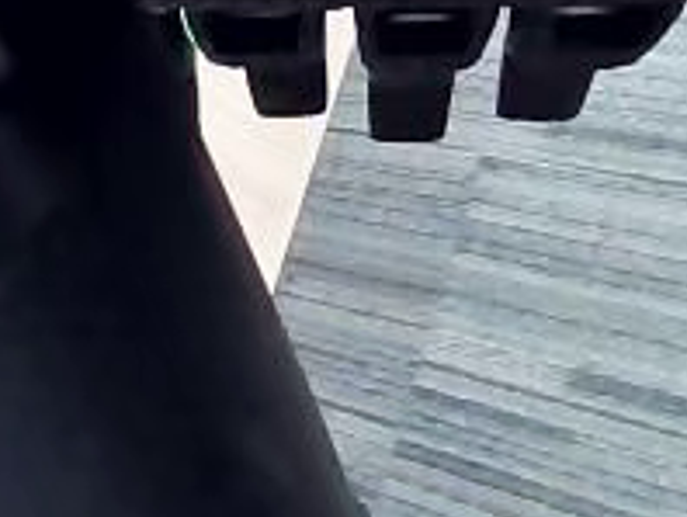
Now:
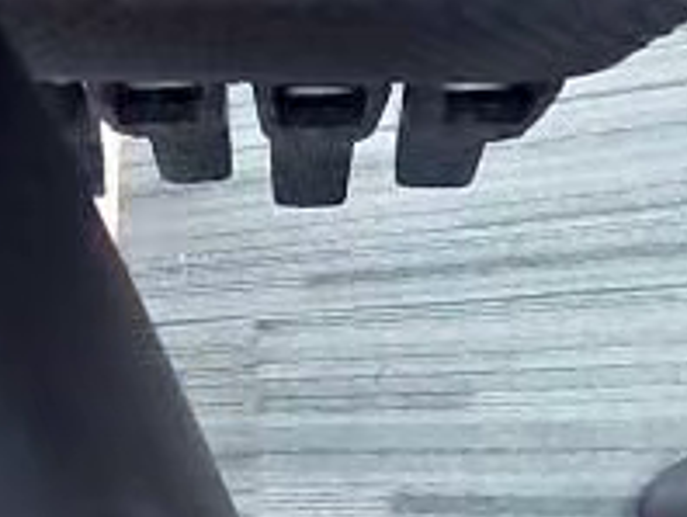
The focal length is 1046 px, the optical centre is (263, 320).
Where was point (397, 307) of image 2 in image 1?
[635, 180]
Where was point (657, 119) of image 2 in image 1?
out of view
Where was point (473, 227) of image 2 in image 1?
out of view
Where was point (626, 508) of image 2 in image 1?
out of view
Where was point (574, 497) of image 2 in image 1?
out of view
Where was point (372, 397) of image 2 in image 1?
[580, 266]
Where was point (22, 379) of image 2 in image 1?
on the gripper
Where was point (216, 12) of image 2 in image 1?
on the gripper
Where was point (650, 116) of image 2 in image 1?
out of view
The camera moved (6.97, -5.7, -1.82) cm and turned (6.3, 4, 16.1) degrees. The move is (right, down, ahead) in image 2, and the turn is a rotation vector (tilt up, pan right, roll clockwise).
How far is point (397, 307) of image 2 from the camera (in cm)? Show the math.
Match in image 1: (635, 180)
Lens distortion: small
Corrected for the turn = (635, 180) rotated by (-6.3, -4, -16.1) degrees = (516, 212)
Shift in x = 516 - 397 = 119 px
Pixels from centre = 516 - 263 = 253 px
Depth = (focal length * move right - pixels from centre * move ahead) / shift = (1046 * 6.97 - 253 * (-1.82)) / 119 = (7290.62 - (-460.46)) / 119 = 7751.08 / 119 = 65.1 cm
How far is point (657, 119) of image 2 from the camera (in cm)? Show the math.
Match in image 1: out of view, so can't triangulate
Depth by eye: about 59.8 cm
